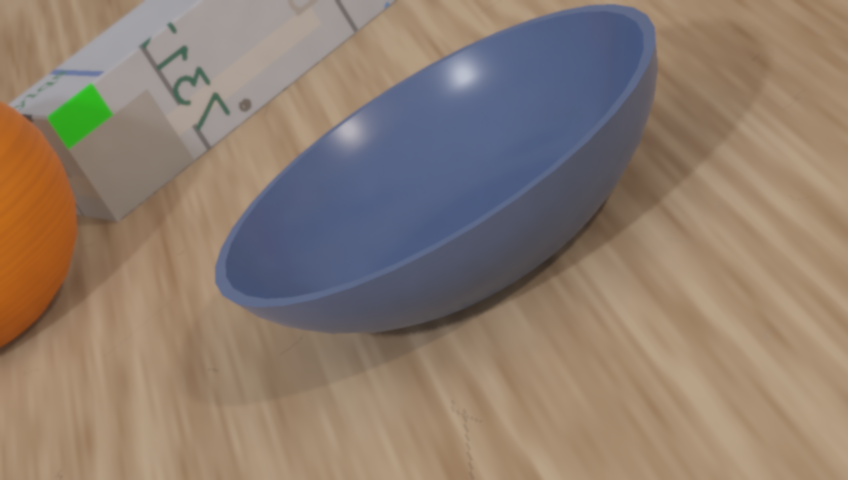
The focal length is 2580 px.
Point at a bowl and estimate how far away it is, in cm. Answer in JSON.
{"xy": [449, 178], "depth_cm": 64.6}
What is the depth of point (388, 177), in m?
0.65
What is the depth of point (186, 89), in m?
0.80
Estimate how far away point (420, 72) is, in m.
0.66
